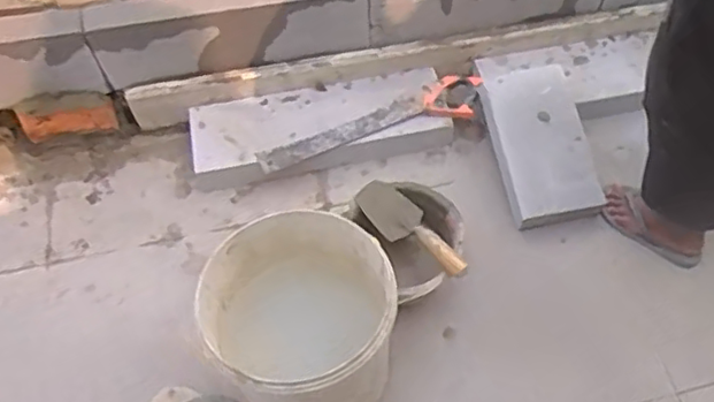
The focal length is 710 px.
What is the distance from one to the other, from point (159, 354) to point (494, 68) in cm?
98.7

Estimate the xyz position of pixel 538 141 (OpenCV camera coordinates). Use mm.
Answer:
(403, -132, 1543)

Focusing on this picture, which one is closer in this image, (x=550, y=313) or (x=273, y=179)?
(x=550, y=313)

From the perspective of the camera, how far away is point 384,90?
1.66 m

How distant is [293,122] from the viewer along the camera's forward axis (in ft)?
5.57

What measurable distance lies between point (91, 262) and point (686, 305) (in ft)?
4.06

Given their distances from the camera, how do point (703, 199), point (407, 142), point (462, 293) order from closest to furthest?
point (703, 199), point (462, 293), point (407, 142)

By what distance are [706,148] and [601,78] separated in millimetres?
515

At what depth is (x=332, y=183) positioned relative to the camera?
163.9cm

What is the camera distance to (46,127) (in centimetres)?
163.4

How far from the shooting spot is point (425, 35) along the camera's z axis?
1.68 metres

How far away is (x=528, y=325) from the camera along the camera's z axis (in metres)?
1.43

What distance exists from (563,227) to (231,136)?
775 millimetres

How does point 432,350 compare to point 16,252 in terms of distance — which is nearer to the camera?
point 432,350

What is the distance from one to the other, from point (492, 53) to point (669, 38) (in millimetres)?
657

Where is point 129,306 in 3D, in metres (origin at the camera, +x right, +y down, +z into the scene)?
(-0.450, 0.212, 1.505)

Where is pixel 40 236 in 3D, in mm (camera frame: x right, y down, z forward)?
(-656, 74, 1599)

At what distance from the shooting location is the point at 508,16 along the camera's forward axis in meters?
1.68

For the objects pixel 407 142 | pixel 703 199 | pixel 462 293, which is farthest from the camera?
pixel 407 142

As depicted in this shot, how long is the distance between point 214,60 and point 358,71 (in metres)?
0.32

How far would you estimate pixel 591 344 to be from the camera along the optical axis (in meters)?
1.40

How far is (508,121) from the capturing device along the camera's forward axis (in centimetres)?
157.3

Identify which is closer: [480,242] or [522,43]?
[480,242]
